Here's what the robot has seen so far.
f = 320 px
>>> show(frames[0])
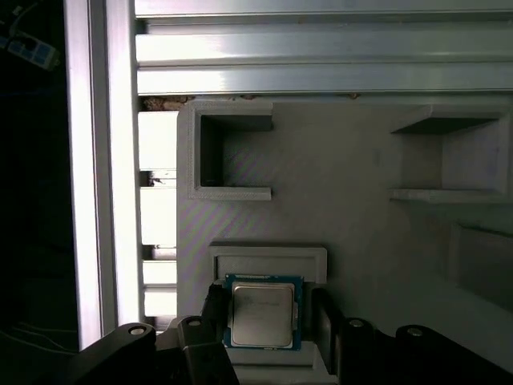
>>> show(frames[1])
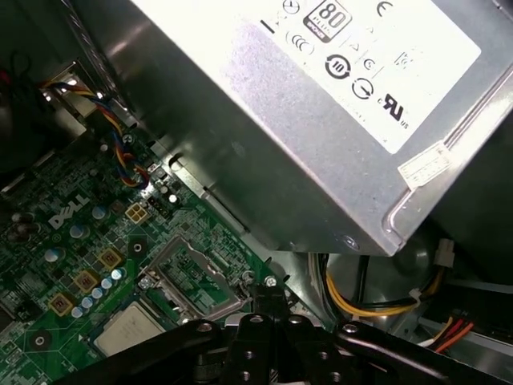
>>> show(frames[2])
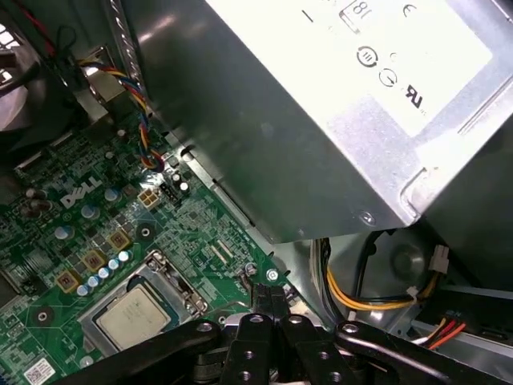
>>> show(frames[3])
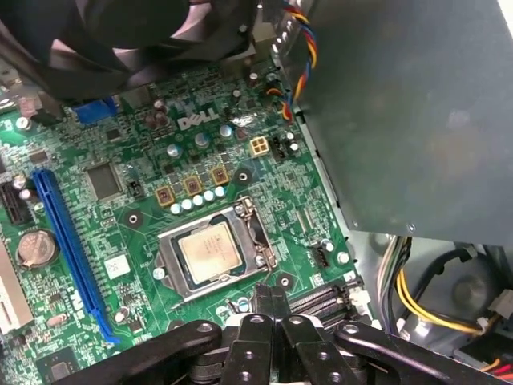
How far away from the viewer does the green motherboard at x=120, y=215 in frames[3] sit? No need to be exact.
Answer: about 20 cm
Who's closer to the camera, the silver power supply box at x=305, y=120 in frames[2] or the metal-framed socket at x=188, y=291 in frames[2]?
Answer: the silver power supply box
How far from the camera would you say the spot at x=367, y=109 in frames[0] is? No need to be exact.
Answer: about 16 cm
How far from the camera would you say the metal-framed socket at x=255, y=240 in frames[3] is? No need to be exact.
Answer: about 21 cm
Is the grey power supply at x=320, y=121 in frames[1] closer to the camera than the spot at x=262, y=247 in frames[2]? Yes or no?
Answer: yes
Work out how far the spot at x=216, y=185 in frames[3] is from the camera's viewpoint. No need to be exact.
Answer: about 21 cm
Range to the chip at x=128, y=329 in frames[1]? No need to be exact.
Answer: about 19 cm
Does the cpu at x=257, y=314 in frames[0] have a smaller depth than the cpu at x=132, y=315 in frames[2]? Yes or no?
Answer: yes
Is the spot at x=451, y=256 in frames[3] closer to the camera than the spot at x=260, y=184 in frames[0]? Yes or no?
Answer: no
